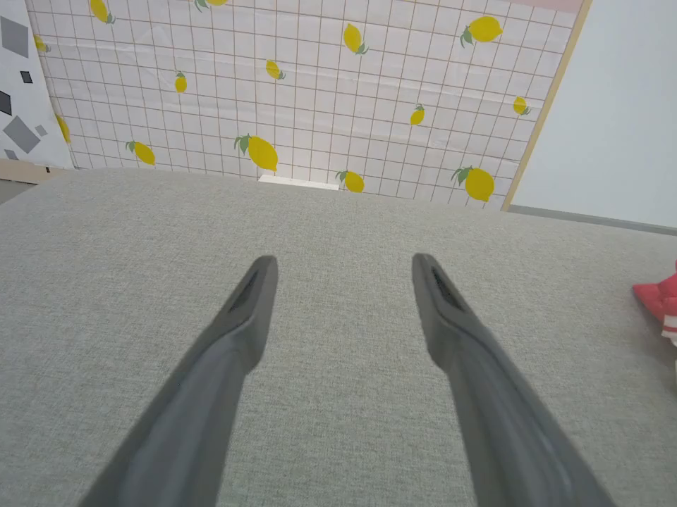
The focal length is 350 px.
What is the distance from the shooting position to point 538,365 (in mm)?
227

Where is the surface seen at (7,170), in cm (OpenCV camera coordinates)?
(-100.1, -25.2, 97.3)

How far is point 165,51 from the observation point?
76.4cm

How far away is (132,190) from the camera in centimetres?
36.9

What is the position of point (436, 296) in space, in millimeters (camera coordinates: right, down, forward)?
(25, 11, 89)

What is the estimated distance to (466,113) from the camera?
80.3 cm

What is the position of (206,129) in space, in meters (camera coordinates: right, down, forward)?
(-0.341, -0.324, 0.870)

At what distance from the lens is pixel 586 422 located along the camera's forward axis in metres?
0.199

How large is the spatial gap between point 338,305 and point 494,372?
0.185m

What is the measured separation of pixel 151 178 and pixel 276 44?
517 mm

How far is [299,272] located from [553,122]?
3.367ft

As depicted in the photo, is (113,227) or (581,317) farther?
(113,227)

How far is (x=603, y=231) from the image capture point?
1.384ft

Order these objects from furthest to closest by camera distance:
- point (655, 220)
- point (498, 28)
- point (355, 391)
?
point (655, 220) → point (498, 28) → point (355, 391)

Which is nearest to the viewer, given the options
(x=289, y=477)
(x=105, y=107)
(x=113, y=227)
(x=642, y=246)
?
(x=289, y=477)

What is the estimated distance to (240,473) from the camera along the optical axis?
161 mm

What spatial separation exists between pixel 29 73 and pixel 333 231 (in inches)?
39.44

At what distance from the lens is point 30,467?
15.2cm

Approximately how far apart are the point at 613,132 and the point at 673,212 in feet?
1.285

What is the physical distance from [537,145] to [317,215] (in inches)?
36.64

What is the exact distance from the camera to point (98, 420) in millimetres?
172

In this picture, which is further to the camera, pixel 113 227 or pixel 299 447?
pixel 113 227

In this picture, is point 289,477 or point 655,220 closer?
point 289,477
